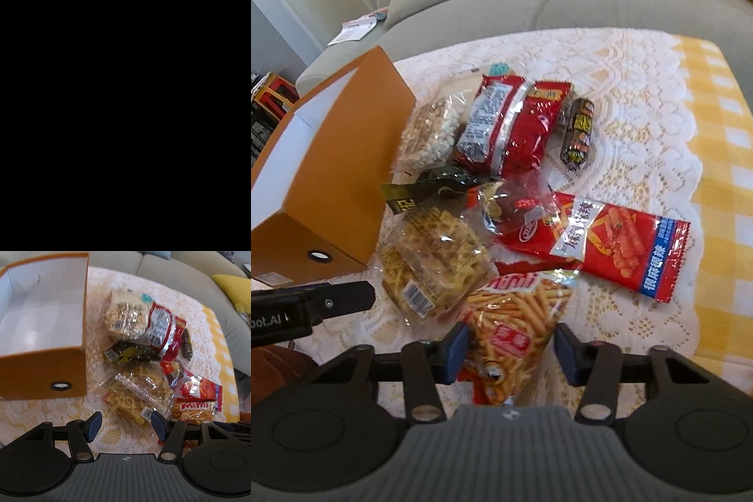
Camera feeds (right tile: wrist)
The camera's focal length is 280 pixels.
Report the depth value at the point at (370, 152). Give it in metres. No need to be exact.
It's about 0.28 metres away.
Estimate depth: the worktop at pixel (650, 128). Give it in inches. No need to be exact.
It's about 9 inches away.
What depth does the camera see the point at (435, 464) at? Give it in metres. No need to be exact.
It's roughly 0.04 metres from the lens.
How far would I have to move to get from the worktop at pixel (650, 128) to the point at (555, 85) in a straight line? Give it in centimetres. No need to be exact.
About 10 centimetres apart.
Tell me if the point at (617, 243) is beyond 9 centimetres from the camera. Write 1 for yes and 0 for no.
1
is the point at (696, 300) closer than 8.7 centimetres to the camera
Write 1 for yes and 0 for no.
0
